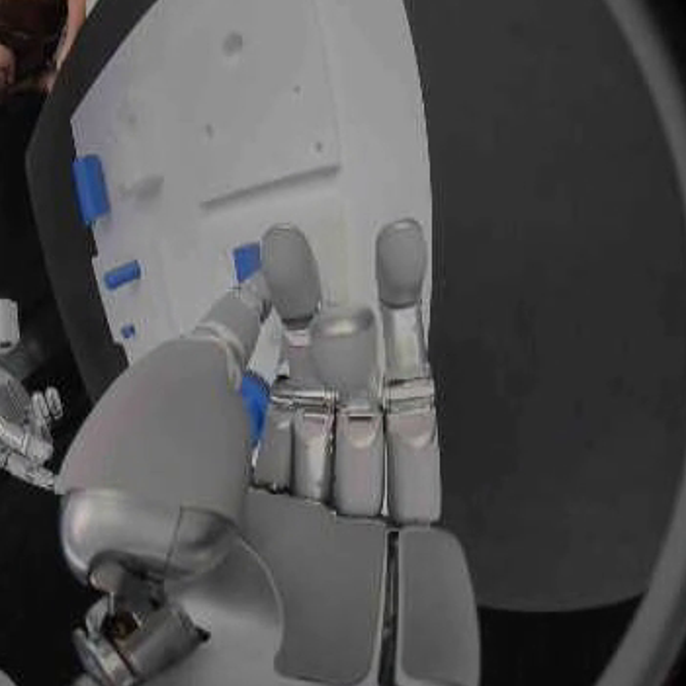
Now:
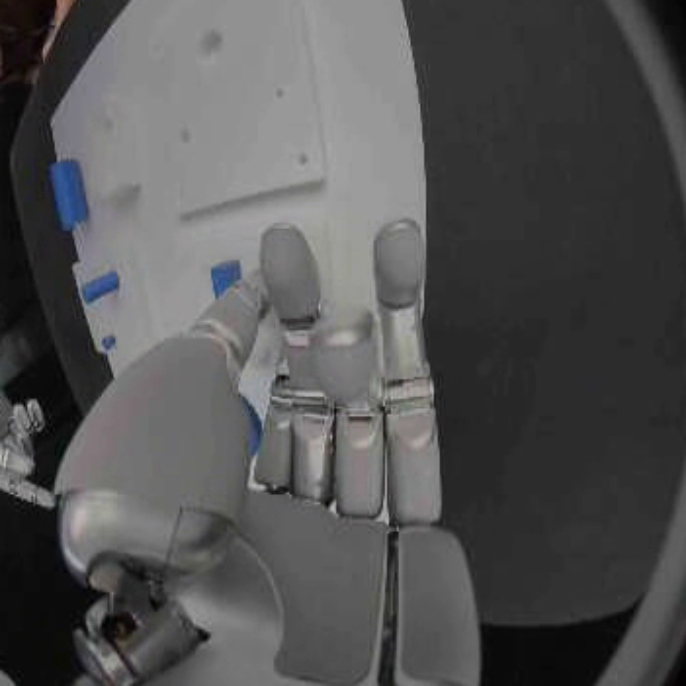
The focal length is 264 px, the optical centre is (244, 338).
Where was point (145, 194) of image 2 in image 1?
[167, 186]
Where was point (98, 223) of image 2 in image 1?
[119, 216]
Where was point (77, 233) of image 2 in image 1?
[96, 227]
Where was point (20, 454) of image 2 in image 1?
[39, 439]
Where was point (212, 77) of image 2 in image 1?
[233, 75]
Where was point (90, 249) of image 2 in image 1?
[111, 241]
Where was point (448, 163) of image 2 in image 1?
[450, 150]
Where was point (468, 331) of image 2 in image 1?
[474, 306]
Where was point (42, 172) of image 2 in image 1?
[60, 169]
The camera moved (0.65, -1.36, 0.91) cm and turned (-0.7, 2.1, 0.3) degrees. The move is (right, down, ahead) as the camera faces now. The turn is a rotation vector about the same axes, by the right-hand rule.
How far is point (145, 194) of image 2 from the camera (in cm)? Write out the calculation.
Match in image 1: (167, 186)
Lens distortion: too large to triangulate
Depth by eye ≈ 19.5 cm
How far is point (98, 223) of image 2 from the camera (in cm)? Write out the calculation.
Match in image 1: (119, 216)
Lens distortion: too large to triangulate
Depth by eye ≈ 24.8 cm
